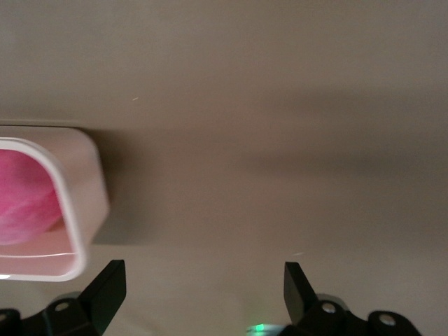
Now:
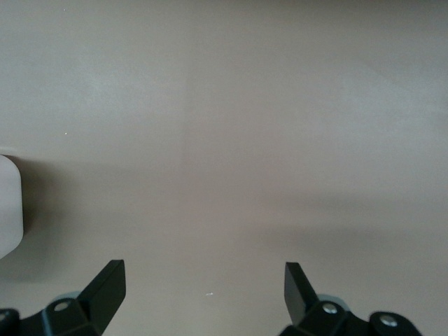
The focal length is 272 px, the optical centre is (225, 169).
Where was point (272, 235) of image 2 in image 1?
[373, 196]
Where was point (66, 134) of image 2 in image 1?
[137, 97]
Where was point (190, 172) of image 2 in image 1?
[283, 133]
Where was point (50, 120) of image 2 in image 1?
[116, 82]
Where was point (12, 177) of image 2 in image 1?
[91, 152]
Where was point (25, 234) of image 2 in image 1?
[112, 204]
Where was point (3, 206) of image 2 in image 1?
[91, 185]
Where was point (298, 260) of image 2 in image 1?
[399, 220]
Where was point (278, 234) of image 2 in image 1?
[380, 195]
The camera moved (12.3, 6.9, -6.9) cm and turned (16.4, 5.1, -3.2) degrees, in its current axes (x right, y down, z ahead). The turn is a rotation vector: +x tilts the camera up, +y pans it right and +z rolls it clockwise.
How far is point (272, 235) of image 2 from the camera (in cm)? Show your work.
Match in image 1: (373, 196)
Lens distortion: small
Without the rotation = (373, 196) rotated by (-16.4, -5.1, 3.2) degrees = (349, 284)
Disparity in x = 349 - 272 = 77 px
Pixels from centre = 349 - 225 = 124 px
Depth = (focal length × move right - pixels from centre × move ahead) / disparity = (272 × 12.3 - 124 × (-6.9)) / 77 = (3345.6 - (-855.6)) / 77 = 4201.2 / 77 = 54.6 cm
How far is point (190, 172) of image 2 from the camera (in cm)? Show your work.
Match in image 1: (283, 133)
Lens distortion: small
Without the rotation = (283, 133) rotated by (-16.4, -5.1, 3.2) degrees = (258, 214)
Disparity in x = 258 - 190 = 68 px
Pixels from centre = 258 - 225 = 33 px
Depth = (focal length × move right - pixels from centre × move ahead) / disparity = (272 × 12.3 - 33 × (-6.9)) / 68 = (3345.6 - (-227.7)) / 68 = 3573.3 / 68 = 52.5 cm
